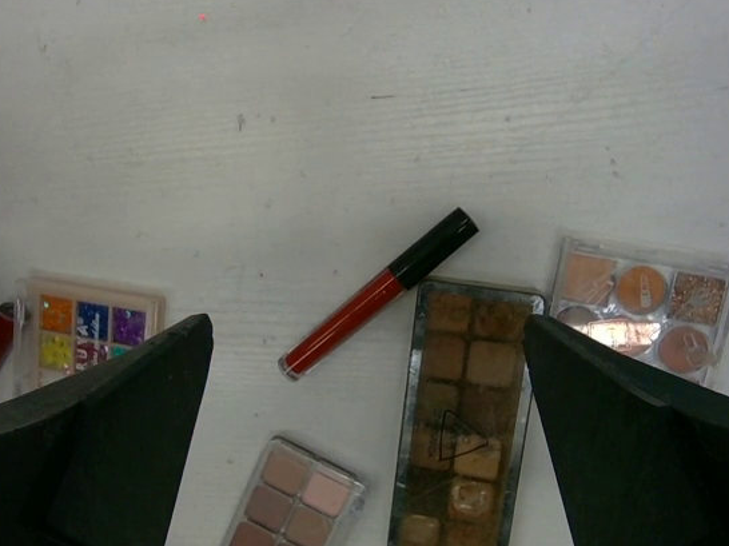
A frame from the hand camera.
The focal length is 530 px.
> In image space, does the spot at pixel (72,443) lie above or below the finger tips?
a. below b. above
a
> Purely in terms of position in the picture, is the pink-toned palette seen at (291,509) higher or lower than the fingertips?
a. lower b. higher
a
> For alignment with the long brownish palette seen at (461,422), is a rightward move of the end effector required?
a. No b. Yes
b
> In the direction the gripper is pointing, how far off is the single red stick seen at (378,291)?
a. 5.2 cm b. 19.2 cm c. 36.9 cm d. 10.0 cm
a
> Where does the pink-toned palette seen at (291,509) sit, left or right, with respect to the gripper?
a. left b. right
a
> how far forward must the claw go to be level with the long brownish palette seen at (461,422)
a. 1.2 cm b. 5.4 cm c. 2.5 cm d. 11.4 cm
a
